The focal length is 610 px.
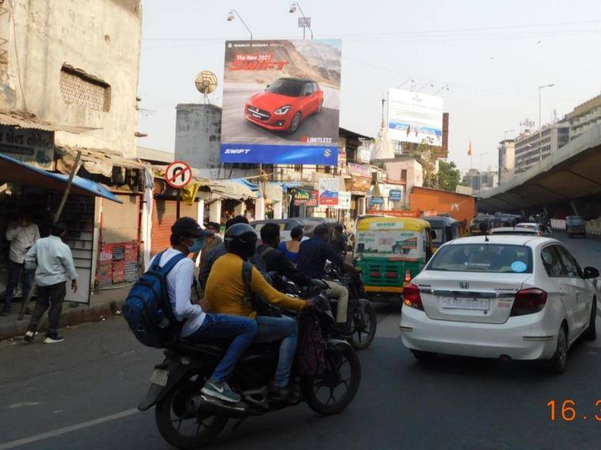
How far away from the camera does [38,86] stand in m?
12.6

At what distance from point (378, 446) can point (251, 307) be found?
4.62 feet

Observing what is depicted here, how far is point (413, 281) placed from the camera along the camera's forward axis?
6671mm

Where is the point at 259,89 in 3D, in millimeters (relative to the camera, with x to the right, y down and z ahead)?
(-2272, -7584, 34009)

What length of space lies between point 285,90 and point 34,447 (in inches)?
1204

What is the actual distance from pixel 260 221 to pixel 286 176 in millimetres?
20772

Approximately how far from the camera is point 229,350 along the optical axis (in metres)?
4.39

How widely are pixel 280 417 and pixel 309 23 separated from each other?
1368 inches

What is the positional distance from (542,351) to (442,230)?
35.3 ft

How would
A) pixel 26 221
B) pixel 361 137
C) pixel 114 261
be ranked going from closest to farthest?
pixel 26 221
pixel 114 261
pixel 361 137

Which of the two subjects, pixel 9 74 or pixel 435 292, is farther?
pixel 9 74

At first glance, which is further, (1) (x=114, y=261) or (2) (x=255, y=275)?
(1) (x=114, y=261)

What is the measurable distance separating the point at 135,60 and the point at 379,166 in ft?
173

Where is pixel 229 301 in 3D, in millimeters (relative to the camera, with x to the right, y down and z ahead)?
(-543, 586, 4651)

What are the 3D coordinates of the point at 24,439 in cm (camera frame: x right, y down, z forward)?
(-209, 163, 468)

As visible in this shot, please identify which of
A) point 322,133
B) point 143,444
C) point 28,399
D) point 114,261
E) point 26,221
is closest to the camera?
point 143,444

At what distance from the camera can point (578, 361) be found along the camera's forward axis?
7.09m

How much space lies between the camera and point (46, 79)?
12.9 meters

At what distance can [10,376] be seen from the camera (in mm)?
6798

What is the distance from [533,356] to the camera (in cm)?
594

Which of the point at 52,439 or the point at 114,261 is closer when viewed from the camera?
the point at 52,439

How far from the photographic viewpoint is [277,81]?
33722mm

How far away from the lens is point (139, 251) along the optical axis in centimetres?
1497
